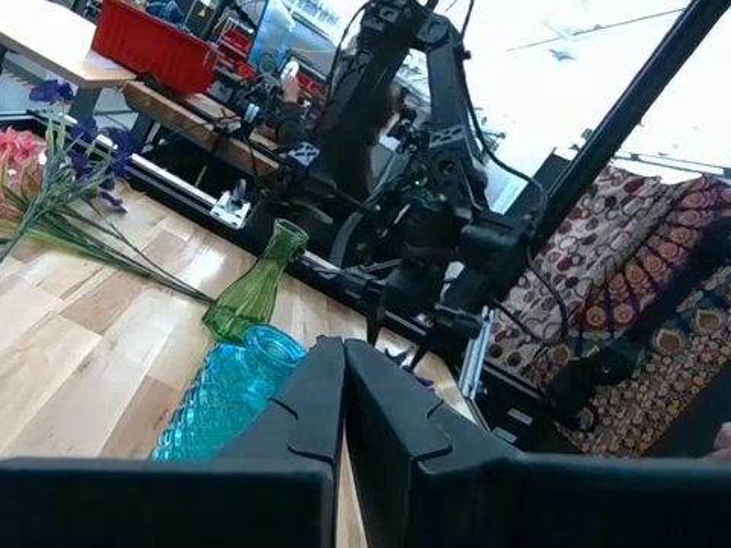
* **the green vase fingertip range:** 379 millimetres
